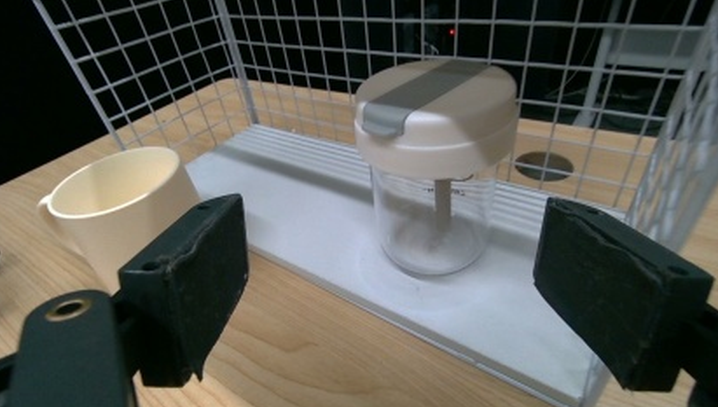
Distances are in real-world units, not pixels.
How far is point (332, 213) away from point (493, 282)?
0.133 meters

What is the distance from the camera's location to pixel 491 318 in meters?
0.212

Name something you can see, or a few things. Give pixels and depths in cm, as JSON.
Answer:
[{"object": "lidded jar", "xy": [435, 166], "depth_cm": 17.3}]

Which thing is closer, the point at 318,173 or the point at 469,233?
the point at 469,233

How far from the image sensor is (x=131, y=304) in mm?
63

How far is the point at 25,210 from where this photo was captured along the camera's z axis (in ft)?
1.336

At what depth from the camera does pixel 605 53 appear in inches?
54.68

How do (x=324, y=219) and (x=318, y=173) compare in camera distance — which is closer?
(x=324, y=219)

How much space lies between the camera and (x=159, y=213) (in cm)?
23.6

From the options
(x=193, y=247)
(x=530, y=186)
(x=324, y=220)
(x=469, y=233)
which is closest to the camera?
(x=193, y=247)

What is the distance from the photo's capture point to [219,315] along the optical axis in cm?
8.1

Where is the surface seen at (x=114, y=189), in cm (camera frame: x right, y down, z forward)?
(-18.0, -1.0, 27.8)

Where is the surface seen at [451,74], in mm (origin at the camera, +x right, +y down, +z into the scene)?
(49, -68, 199)

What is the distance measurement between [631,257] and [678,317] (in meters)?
0.011

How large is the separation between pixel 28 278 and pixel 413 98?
13.86 inches

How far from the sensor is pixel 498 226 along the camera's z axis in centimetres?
26.9

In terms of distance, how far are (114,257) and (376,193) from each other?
168mm

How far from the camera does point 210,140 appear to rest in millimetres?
476
